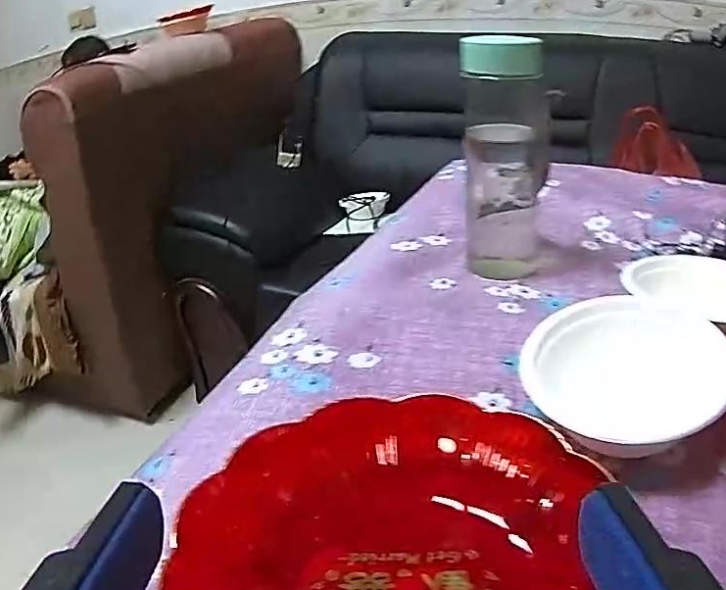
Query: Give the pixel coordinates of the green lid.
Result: x=501, y=55
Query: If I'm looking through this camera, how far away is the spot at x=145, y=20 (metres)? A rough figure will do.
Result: 2.1 m.
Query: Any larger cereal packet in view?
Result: No.
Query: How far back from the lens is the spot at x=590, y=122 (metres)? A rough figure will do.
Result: 1.4 m.
